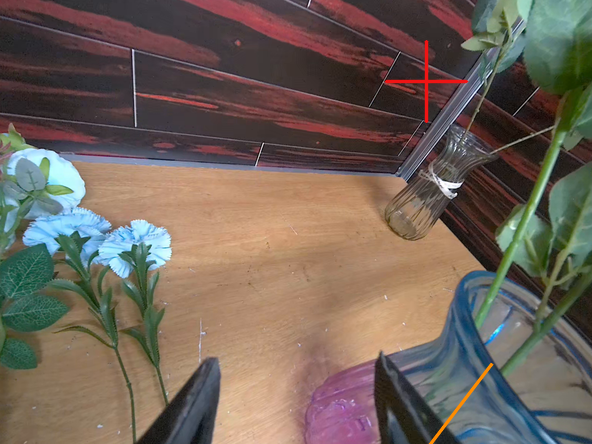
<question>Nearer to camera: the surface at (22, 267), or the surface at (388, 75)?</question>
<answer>The surface at (22, 267).</answer>
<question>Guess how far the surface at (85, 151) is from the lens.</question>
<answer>38.3 cm.</answer>
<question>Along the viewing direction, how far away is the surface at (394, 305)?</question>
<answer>42.5 cm.</answer>
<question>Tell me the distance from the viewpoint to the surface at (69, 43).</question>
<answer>29.5 cm.</answer>
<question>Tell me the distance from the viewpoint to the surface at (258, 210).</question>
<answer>44.7 cm.</answer>
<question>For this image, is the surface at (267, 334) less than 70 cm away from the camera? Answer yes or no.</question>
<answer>Yes.</answer>
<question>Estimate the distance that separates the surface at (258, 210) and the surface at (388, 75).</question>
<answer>37.9 cm.</answer>
